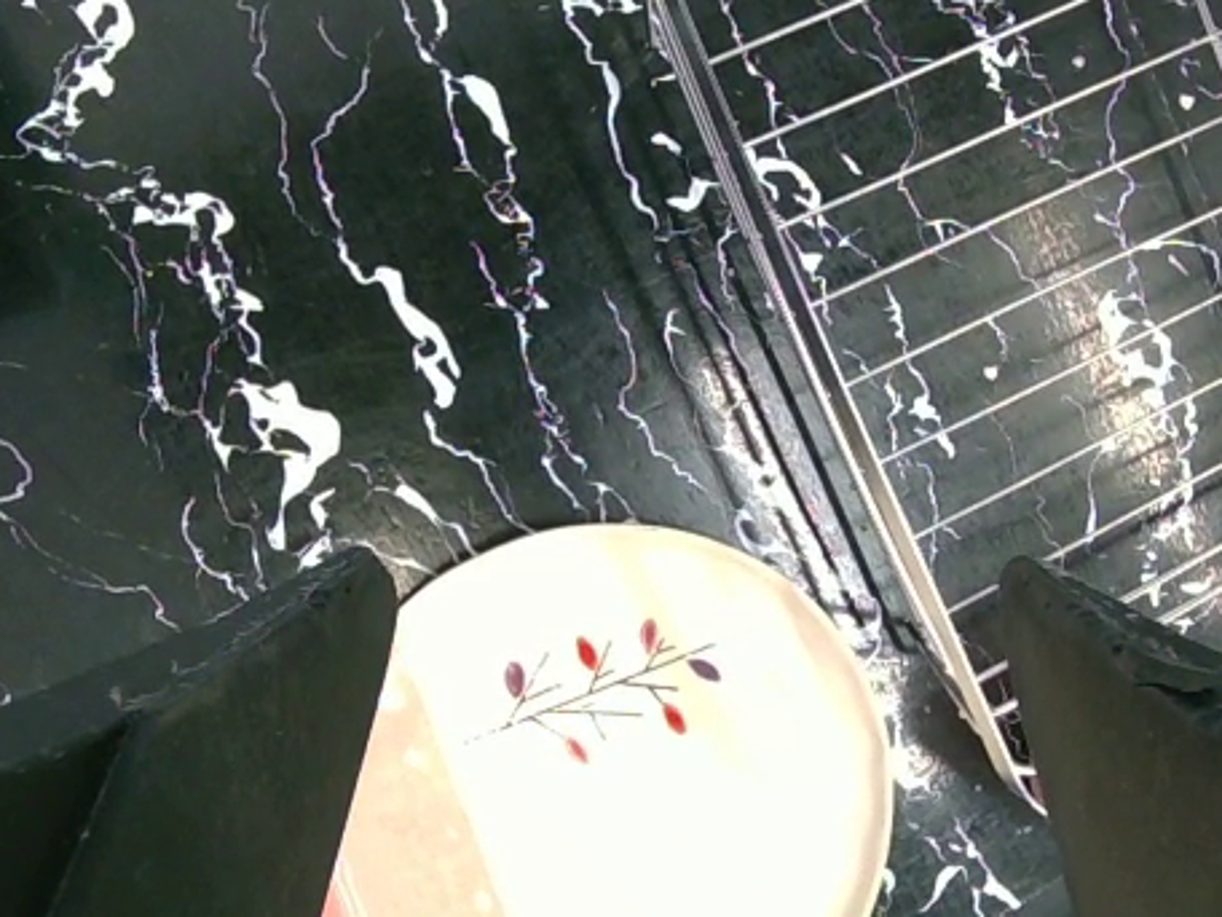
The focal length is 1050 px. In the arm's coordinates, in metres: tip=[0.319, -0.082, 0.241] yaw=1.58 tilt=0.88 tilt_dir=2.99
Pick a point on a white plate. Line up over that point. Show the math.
White plate: at (617, 843)
Spot straight below the gripper: (587, 491)
Error right in the image ~ 0.011 m
Error up in the image ~ -0.126 m
Image right, in the arm's axes = (cos(yaw), sin(yaw)) = (cos(1.58), sin(1.58)) = (-0.009, 1.000)
Image up, in the arm's axes = (-sin(yaw), cos(yaw)) = (-1.000, -0.009)
Move = error right * image right + error up * image up = 0.011 * (-0.009, 1.000) + (-0.126) * (-1.000, -0.009) = (0.126, 0.012) m
New position = tip + move = (0.319, -0.082) + (0.126, 0.012) = (0.445, -0.070) m
Distance to move = sqrt(0.126**2 + 0.012**2) = 0.127 m
Lined up already (within 0.02 m)? 0.127 >= 0.02, so no
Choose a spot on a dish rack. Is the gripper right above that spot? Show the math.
Dish rack: at (1118, 140)
Spot straight below the gripper: (587, 491)
Error right in the image ~ 0.205 m
Error up in the image ~ 0.138 m
Image right, in the arm's axes = (cos(yaw), sin(yaw)) = (cos(1.58), sin(1.58)) = (-0.009, 1.000)
Image up, in the arm's axes = (-sin(yaw), cos(yaw)) = (-1.000, -0.009)
Move = error right * image right + error up * image up = 0.205 * (-0.009, 1.000) + 0.138 * (-1.000, -0.009) = (-0.140, 0.204) m
New position = tip + move = (0.319, -0.082) + (-0.140, 0.204) = (0.179, 0.122) m
Distance to move = sqrt((-0.140)**2 + 0.204**2) = 0.247 m
Lined up (within 0.02 m)? 0.247 >= 0.02, so no
